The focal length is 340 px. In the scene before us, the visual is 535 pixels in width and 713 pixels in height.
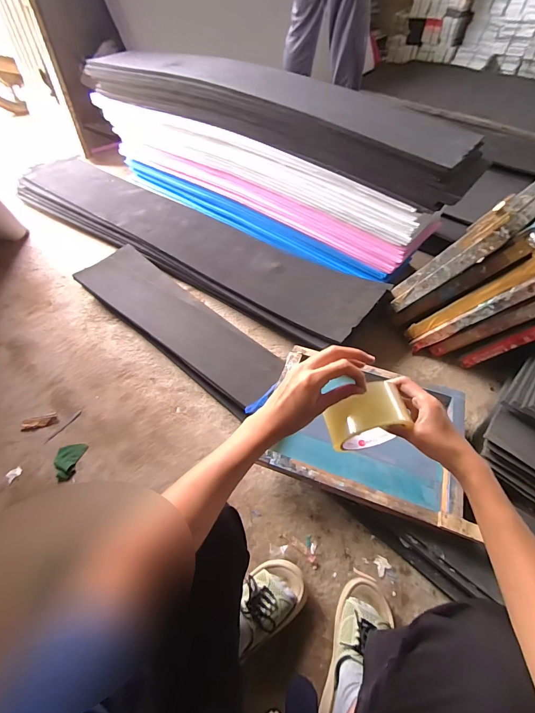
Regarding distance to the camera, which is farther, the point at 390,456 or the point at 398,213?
the point at 398,213

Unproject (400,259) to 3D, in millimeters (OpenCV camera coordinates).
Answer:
(413, -302, 1043)

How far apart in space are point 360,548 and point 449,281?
2.273 ft

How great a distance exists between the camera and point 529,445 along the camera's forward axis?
0.75 m

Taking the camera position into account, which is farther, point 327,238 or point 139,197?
point 139,197

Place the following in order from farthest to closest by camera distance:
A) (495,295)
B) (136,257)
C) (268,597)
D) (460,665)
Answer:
(136,257)
(495,295)
(268,597)
(460,665)

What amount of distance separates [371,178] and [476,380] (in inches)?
26.20

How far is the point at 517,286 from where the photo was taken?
2.529 feet

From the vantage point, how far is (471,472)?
357mm

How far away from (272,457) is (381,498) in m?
0.24

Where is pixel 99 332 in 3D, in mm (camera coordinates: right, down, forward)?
(-531, -76, 1063)

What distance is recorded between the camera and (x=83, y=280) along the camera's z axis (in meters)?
1.15

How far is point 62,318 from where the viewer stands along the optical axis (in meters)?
1.09

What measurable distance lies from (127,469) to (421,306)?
919 mm

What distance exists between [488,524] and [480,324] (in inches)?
27.05

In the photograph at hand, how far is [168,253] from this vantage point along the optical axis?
4.012 ft

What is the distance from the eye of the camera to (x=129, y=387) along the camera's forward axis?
957 millimetres

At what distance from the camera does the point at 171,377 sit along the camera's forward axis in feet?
3.21

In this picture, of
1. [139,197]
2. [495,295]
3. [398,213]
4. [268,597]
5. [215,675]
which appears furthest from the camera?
[139,197]

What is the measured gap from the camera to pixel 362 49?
154.9 centimetres

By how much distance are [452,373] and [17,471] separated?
118.9 centimetres

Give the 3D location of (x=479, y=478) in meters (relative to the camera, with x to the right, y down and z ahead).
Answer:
(0.221, 0.128, 0.352)

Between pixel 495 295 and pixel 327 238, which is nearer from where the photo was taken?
pixel 495 295
